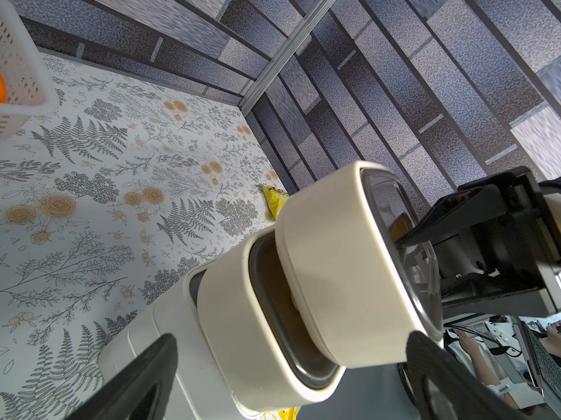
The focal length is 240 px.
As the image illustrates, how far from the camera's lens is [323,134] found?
85.8 centimetres

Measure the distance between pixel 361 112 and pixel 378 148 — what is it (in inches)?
5.03

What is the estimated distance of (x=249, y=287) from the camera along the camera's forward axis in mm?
150

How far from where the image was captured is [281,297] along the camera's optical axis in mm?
160

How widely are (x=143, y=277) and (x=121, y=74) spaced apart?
50.2cm

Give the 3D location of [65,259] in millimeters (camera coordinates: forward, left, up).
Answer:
(346, 303, -66)

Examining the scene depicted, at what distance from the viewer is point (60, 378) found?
0.945ft

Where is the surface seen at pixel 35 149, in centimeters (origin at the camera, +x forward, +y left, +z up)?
(38.8, 38.6, 9.0)

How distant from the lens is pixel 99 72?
55.2 centimetres

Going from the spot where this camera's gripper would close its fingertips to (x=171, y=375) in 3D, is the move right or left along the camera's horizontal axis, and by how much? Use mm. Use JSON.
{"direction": "left", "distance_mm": 46}

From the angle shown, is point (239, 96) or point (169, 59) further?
point (239, 96)

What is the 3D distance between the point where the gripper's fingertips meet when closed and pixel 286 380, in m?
0.06

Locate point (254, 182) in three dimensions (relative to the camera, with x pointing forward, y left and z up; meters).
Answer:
(0.766, 0.081, 0.082)

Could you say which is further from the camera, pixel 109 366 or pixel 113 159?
pixel 113 159

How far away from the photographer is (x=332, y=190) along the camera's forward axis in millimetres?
134

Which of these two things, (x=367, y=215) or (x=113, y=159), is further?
(x=113, y=159)

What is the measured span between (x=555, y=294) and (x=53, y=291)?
514 mm

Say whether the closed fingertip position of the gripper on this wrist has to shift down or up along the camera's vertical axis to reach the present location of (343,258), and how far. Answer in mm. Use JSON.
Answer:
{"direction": "up", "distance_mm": 25}

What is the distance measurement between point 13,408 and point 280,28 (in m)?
0.99

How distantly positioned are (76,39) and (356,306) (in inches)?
29.22

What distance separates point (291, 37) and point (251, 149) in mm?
410

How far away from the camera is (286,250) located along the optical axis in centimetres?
14.2

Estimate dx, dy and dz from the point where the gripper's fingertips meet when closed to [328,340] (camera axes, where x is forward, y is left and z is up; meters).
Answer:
(0.044, -0.025, -0.022)

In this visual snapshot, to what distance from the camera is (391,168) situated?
750mm

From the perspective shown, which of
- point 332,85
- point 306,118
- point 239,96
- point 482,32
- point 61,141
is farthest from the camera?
point 239,96

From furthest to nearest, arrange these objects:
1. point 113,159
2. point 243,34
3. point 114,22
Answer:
point 243,34 → point 114,22 → point 113,159

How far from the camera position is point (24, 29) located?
354 millimetres
